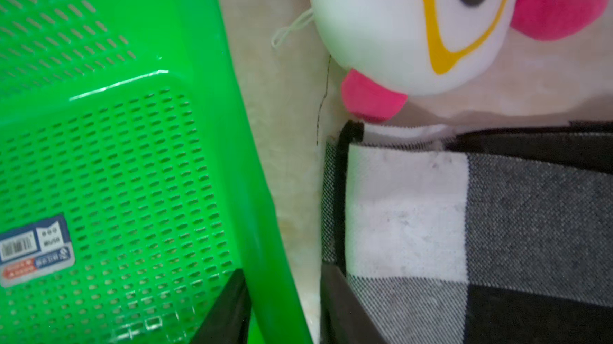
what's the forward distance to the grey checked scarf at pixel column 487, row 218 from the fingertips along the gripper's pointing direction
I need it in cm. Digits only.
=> 5.6
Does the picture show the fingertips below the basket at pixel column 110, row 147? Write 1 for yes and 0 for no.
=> 1
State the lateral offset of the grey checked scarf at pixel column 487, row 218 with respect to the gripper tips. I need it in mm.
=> right by 133
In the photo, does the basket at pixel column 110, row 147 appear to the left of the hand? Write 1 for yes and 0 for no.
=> 1
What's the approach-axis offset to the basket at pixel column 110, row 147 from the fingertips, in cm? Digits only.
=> 9.3
